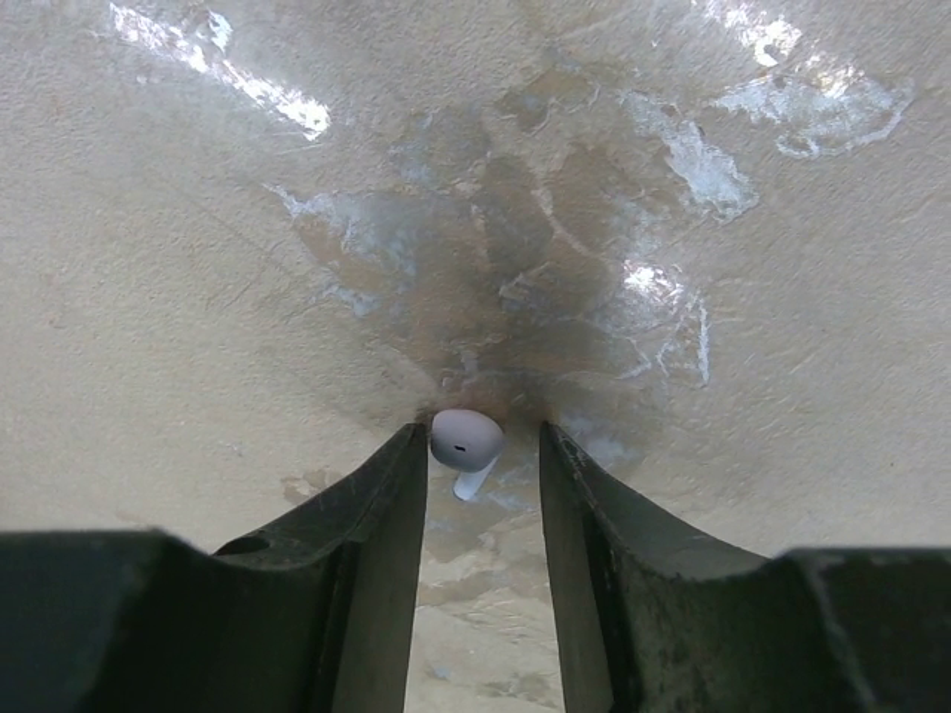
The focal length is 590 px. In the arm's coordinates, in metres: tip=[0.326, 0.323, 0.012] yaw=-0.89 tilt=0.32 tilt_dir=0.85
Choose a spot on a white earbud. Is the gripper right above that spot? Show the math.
White earbud: pixel (467, 441)
Going straight down, the gripper lands at: (481, 435)
Error right in the picture ≈ -0.004 m
Error up in the picture ≈ 0.000 m
Picture right, in the arm's axes = (cos(yaw), sin(yaw)) = (cos(-0.89), sin(-0.89)) = (0.629, -0.777)
Picture up, in the arm's axes = (-sin(yaw), cos(yaw)) = (0.777, 0.629)
Move = error right · picture right + error up · picture up = -0.004 · (0.629, -0.777) + 0.000 · (0.777, 0.629) = (-0.003, 0.003) m
Goal = tip + move = (0.326, 0.323) + (-0.003, 0.003) = (0.323, 0.326) m
Length of the move = √((-0.003)² + 0.003²) = 0.004 m
Lined up (within 0.02 m)? 0.004 < 0.02, so yes
